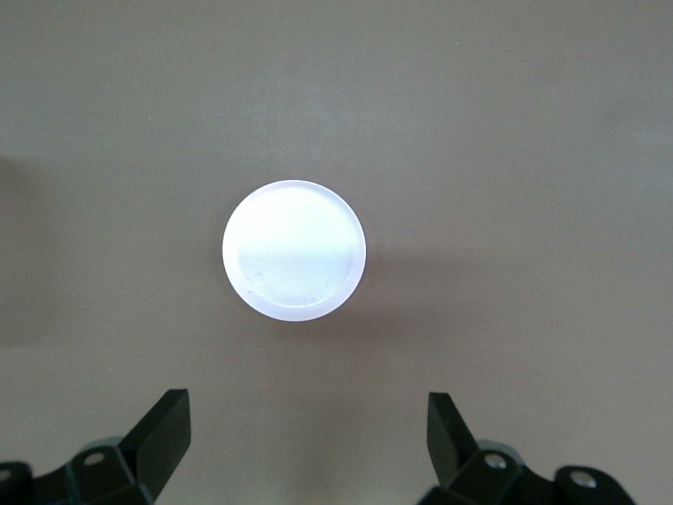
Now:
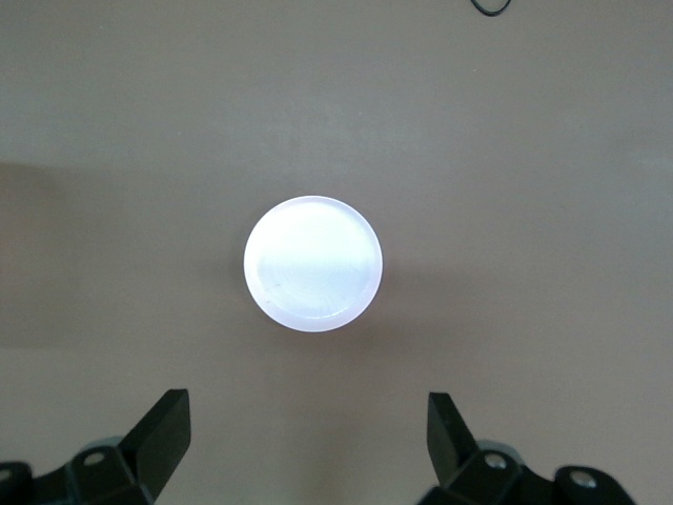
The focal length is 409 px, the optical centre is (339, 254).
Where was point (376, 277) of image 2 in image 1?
[360, 263]
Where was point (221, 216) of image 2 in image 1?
[197, 204]
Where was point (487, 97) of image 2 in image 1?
[470, 71]
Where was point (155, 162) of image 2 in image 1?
[125, 150]
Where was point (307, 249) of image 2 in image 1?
[288, 236]
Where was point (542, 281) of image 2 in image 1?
[531, 262]
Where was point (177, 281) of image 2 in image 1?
[155, 273]
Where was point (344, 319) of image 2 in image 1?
[329, 307]
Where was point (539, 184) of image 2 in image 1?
[527, 161]
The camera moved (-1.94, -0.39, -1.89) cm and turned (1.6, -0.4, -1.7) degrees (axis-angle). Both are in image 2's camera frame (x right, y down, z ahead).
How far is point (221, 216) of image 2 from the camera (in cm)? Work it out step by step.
In image 1: (197, 204)
Lens distortion: small
With the camera's turn undone = (197, 204) rotated by (-1.6, 0.4, 1.7) degrees = (202, 212)
Parallax in x = 202 - 221 = -19 px
Pixels from centre = 202 - 339 = -137 px
Depth = (focal length * move right - pixels from centre * move ahead) / parallax = (409 * (-1.94) - (-137) * (-1.89)) / (-19) = (-793.46 - 258.93) / (-19) = -1052.39 / (-19) = 55.4 cm
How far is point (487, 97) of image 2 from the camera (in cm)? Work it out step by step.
In image 1: (470, 71)
Lens distortion: small
With the camera's turn undone = (470, 71) rotated by (-1.6, 0.4, 1.7) degrees = (477, 88)
Parallax in x = 477 - 487 = -10 px
Pixels from centre = 477 - 339 = 138 px
Depth = (focal length * move right - pixels from centre * move ahead) / parallax = (409 * (-1.94) - 138 * (-1.89)) / (-10) = (-793.46 - (-260.82)) / (-10) = -532.64 / (-10) = 53.3 cm
